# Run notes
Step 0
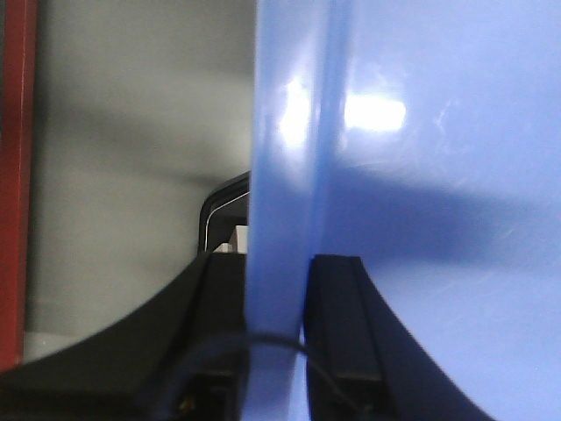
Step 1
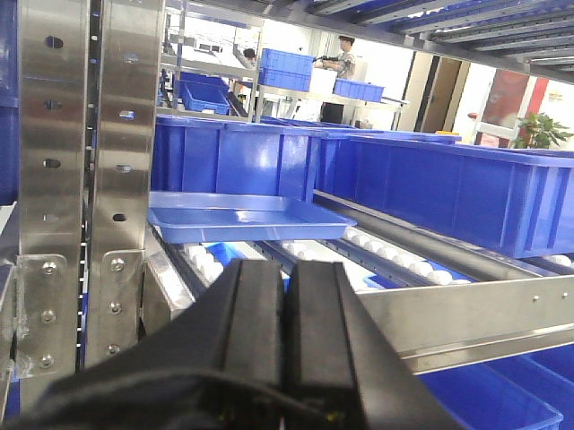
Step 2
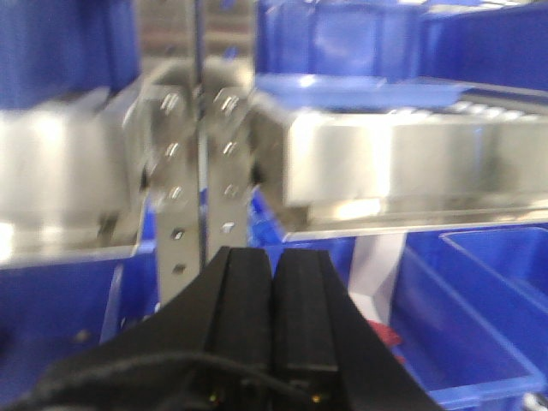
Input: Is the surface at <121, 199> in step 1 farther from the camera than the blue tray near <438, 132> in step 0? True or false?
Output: True
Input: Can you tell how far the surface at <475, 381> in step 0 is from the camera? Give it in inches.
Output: Roughly 7 inches
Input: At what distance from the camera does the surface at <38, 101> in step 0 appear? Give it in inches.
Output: Roughly 46 inches
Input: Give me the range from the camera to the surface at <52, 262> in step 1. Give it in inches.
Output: Roughly 16 inches
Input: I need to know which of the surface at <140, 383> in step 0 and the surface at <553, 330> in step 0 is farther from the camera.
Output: The surface at <553, 330> in step 0
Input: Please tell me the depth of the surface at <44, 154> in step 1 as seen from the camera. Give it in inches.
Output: Roughly 15 inches
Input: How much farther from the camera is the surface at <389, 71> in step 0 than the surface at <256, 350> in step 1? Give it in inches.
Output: 2 inches
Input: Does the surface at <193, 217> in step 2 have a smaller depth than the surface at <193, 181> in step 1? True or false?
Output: True
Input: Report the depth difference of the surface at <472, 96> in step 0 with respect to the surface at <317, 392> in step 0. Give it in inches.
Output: Roughly 2 inches
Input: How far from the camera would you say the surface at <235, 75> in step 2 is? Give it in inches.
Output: Roughly 16 inches
